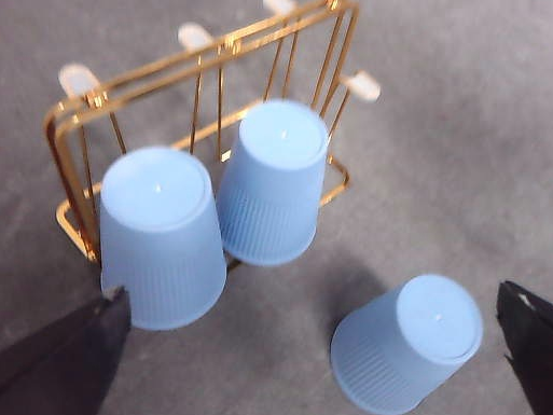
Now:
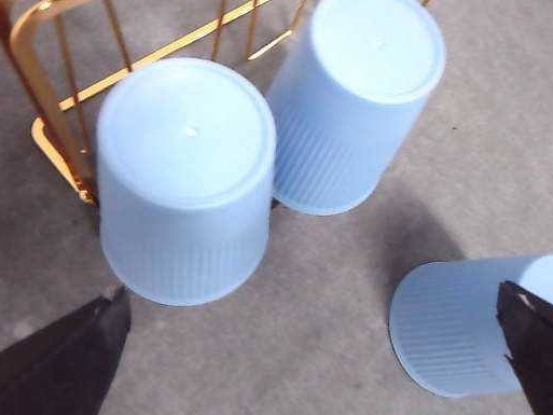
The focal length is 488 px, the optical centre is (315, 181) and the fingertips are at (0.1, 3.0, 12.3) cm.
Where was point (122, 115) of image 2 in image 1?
[115, 178]
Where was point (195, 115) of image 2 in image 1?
[161, 176]
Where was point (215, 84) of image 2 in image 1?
[174, 159]
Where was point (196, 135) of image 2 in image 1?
[160, 188]
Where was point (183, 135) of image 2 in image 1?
[153, 188]
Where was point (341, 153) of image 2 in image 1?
[268, 208]
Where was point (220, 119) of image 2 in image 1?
[177, 179]
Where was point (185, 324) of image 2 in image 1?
[163, 356]
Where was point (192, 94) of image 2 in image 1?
[160, 166]
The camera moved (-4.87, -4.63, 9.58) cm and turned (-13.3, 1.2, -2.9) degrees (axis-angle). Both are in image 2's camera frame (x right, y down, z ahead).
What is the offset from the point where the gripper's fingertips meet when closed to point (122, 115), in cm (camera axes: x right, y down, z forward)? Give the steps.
Match in image 1: (115, 178)
Lens distortion: small
Corrected for the turn = (115, 178) rotated by (13.3, -1.2, 2.9) degrees = (100, 51)
Shift in y = 51 - 115 = -64 px
Pixels from centre = 51 - 181 = -130 px
Depth = (focal length * move down - pixels from centre * move ahead) / shift = (488 * (-4.63) - (-130) * 9.58) / (-64) = (-2259.44 - (-1245.4)) / (-64) = -1014.04 / (-64) = 15.8 cm
Right of the camera = (x - centre x) * depth / focal length = (122 - 315) * 15.8 / 488 = -6.2 cm
Down from the camera = (y - centre y) * depth / focal length = (115 - 181) * 15.8 / 488 = -2.1 cm
Offset = (right, down, depth) - fingertips = (-6.2, -2.1, 15.8) - (0.1, 3.0, 12.3) = (-6.3, -5.1, 3.5) cm
Between the fingers? no
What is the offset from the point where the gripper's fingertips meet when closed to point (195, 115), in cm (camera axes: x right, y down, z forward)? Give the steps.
Match in image 1: (161, 176)
Lens distortion: small
Corrected for the turn = (161, 176) rotated by (13.3, -1.2, 2.9) degrees = (148, 51)
Shift in y = 51 - 115 = -64 px
Pixels from centre = 51 - 181 = -130 px
Depth = (focal length * move down - pixels from centre * move ahead) / shift = (488 * (-4.63) - (-130) * 9.58) / (-64) = (-2259.44 - (-1245.4)) / (-64) = -1014.04 / (-64) = 15.8 cm
Right of the camera = (x - centre x) * depth / focal length = (195 - 315) * 15.8 / 488 = -3.9 cm
Down from the camera = (y - centre y) * depth / focal length = (115 - 181) * 15.8 / 488 = -2.1 cm
Offset = (right, down, depth) - fingertips = (-3.9, -2.1, 15.8) - (0.1, 3.0, 12.3) = (-4.0, -5.1, 3.5) cm
Between the fingers? no
